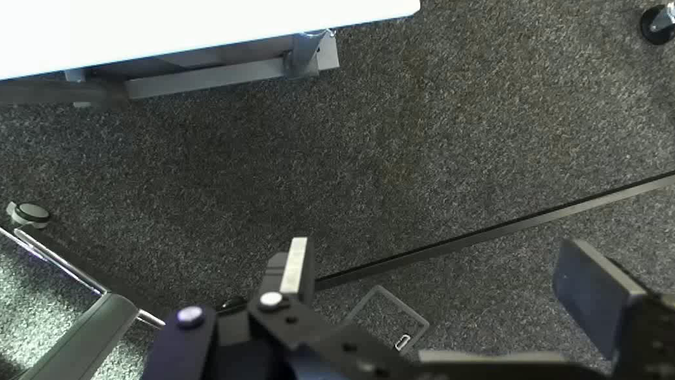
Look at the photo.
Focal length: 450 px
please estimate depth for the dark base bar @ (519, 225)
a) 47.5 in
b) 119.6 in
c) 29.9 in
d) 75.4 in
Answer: a
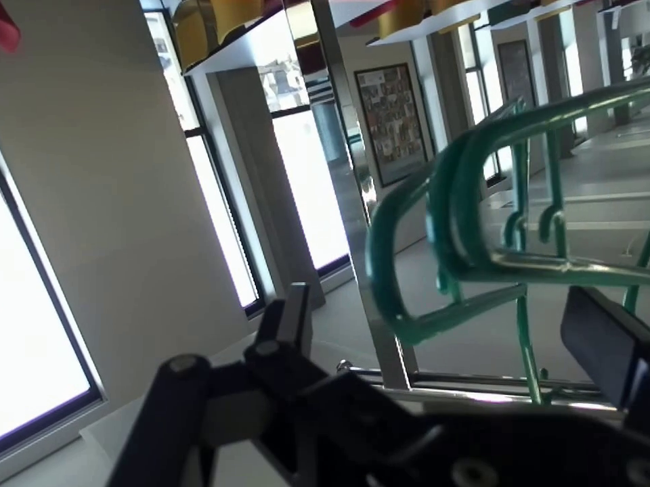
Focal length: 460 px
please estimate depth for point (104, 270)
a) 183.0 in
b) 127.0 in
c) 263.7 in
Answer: b
